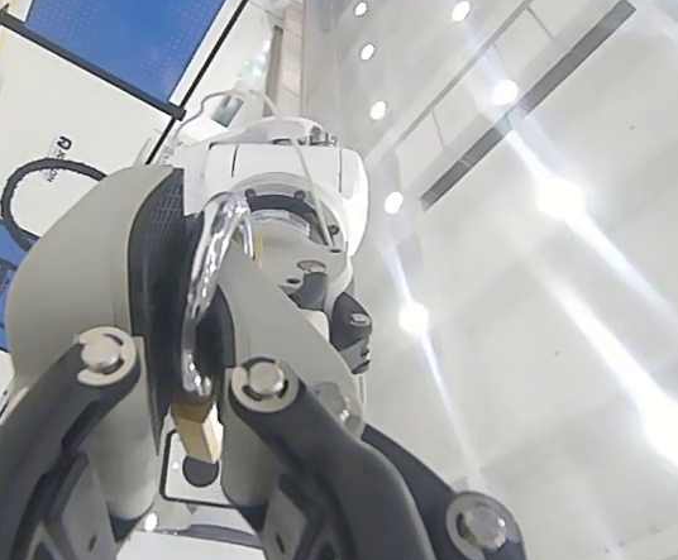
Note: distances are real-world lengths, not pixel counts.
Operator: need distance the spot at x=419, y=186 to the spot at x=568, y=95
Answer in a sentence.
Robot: The spot at x=419, y=186 and the spot at x=568, y=95 are 2370 millimetres apart.
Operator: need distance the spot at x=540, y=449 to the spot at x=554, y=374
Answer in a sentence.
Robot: The spot at x=540, y=449 and the spot at x=554, y=374 are 913 millimetres apart.
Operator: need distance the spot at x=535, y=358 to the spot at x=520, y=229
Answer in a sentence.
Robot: The spot at x=535, y=358 and the spot at x=520, y=229 are 1703 millimetres apart.
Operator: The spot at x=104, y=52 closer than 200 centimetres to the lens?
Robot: no
